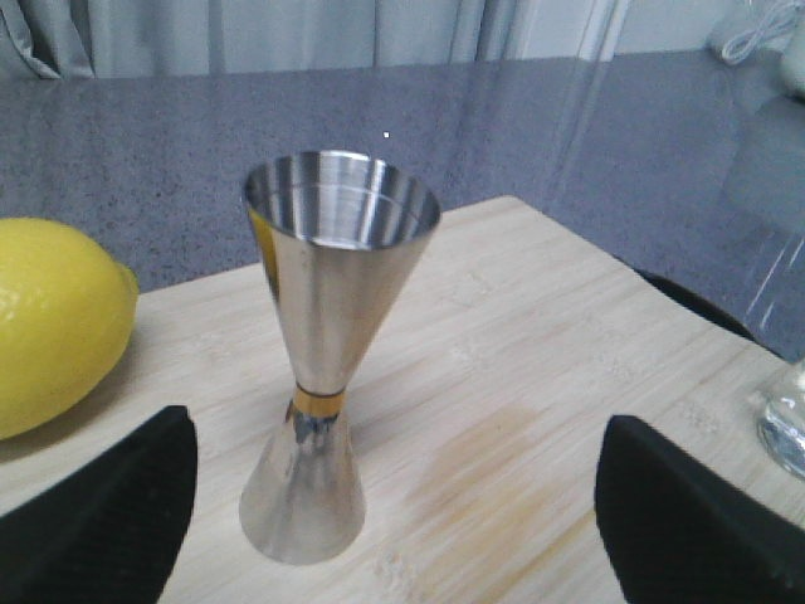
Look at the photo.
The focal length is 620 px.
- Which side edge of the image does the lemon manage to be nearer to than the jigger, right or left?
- left
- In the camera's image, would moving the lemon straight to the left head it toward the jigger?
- no
